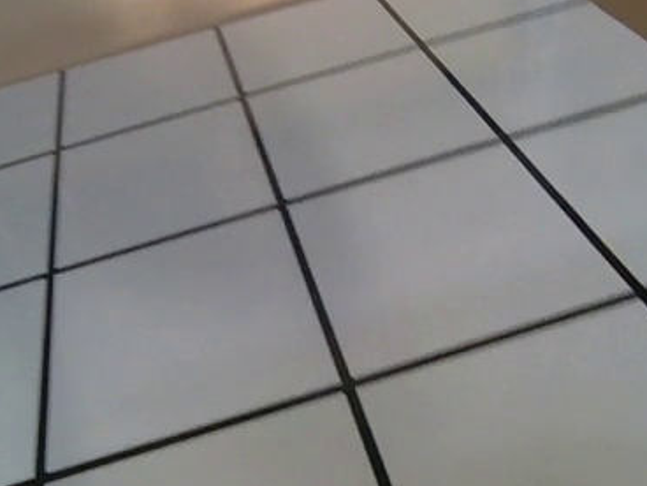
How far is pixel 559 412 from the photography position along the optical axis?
0.653ft

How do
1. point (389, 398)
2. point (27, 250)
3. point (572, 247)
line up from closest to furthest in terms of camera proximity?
point (389, 398) < point (572, 247) < point (27, 250)

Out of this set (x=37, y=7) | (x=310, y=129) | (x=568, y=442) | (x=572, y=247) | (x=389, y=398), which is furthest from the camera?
(x=37, y=7)

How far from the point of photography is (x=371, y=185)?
294mm

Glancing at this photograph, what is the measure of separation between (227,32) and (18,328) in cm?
24.2

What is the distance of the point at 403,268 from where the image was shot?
25.4cm

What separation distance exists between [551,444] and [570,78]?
7.89 inches

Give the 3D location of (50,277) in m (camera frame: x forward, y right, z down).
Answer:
(0.282, -0.113, 0.014)

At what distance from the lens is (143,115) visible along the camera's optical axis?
1.217 feet

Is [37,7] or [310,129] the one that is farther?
[37,7]

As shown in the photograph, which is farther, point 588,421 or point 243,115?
point 243,115

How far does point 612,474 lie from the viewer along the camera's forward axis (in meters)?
0.183

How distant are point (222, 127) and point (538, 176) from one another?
155 mm

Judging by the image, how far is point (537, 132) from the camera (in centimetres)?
30.4

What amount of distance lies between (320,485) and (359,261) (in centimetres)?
9.2

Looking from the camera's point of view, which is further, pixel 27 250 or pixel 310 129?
pixel 310 129

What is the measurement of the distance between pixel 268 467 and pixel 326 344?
0.049 m

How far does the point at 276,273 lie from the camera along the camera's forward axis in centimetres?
26.2

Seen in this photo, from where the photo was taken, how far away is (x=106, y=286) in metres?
0.272

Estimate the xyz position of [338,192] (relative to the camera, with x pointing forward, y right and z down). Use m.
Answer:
(0.294, 0.006, -0.021)

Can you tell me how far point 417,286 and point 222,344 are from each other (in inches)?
2.81

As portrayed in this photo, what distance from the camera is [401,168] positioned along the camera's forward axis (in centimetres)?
30.0

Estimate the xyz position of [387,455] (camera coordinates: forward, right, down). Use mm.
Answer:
(197, 18, 61)
